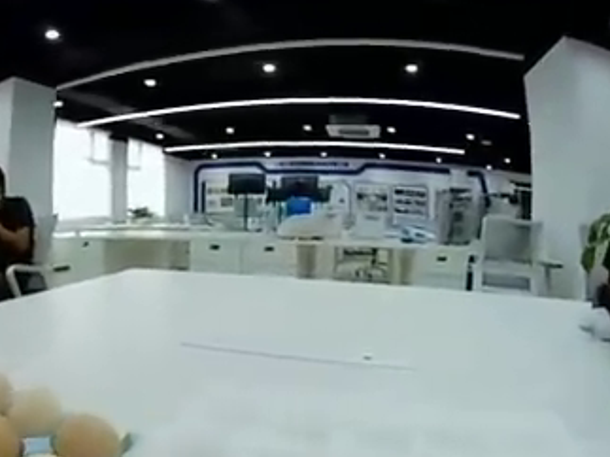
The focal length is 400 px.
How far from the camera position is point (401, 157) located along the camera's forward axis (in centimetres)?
589.0

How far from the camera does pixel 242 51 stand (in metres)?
4.066

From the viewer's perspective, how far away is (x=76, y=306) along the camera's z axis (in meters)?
0.630

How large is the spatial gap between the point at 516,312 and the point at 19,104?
4683 mm

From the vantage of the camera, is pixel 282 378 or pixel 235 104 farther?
pixel 235 104

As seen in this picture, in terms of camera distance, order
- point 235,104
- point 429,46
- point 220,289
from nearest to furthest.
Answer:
point 220,289
point 429,46
point 235,104

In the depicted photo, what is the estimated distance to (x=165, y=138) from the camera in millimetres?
5596

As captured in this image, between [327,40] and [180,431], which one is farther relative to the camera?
[327,40]

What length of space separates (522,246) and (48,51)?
4743mm

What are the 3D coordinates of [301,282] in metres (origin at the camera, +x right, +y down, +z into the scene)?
(-0.009, 0.136, 1.013)

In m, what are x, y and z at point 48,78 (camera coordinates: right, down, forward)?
(-2.901, -1.952, 3.826)

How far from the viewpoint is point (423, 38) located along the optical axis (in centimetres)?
372.3

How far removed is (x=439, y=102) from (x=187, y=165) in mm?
3702

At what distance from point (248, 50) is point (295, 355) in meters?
4.143

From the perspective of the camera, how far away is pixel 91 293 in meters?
0.748

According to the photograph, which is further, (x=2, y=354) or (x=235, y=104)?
(x=235, y=104)

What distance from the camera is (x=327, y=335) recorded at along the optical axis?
56.2 cm

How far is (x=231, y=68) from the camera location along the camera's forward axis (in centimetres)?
466.7

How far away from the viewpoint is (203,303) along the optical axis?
715 millimetres

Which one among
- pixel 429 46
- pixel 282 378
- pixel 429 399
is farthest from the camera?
pixel 429 46

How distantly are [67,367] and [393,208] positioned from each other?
5767 mm

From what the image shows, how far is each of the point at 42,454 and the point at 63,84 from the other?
5.175 metres

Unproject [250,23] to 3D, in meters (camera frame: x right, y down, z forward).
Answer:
(-0.429, -2.052, 3.583)
